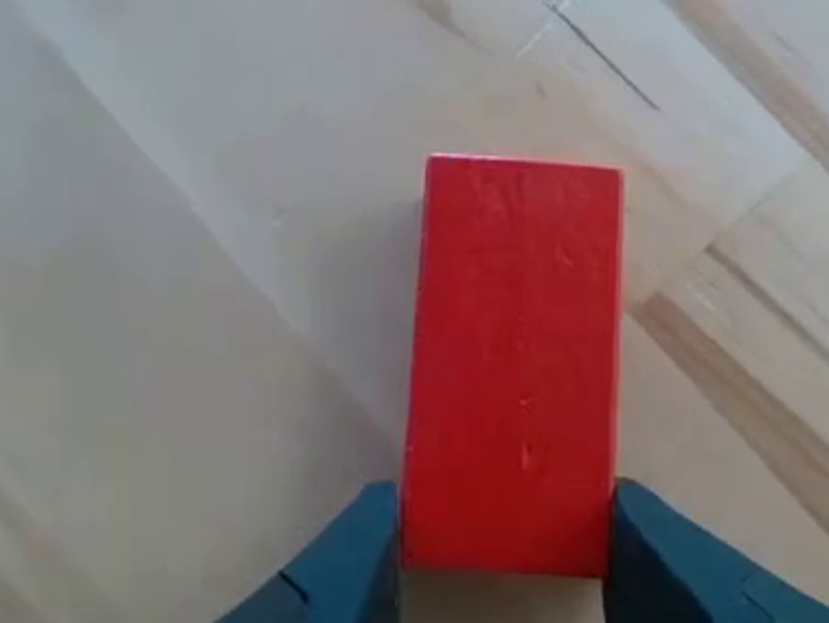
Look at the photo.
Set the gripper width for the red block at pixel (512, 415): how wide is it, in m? 0.026
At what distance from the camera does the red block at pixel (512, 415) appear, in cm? 8.9
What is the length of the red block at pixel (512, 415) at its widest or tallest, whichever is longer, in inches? 2.0
